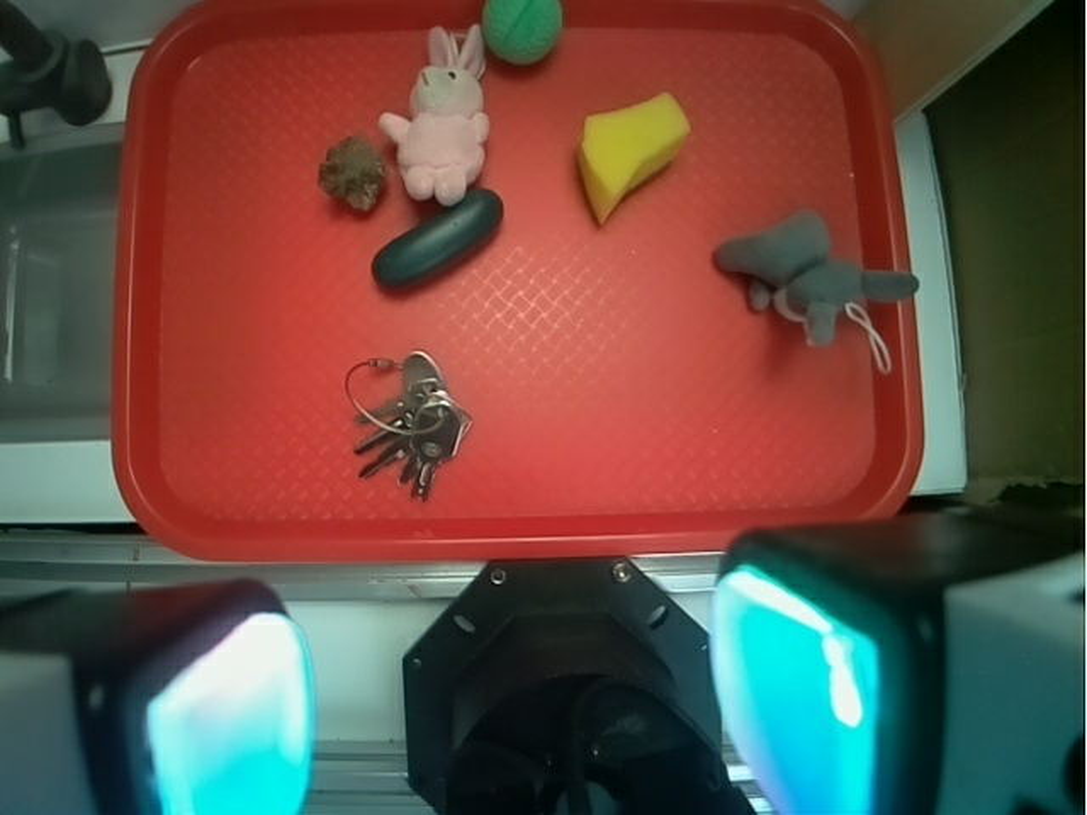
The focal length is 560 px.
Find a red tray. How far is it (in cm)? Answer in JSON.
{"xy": [168, 427], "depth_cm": 28.4}
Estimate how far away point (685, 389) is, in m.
0.292
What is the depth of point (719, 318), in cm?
29.4
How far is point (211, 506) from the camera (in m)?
0.283
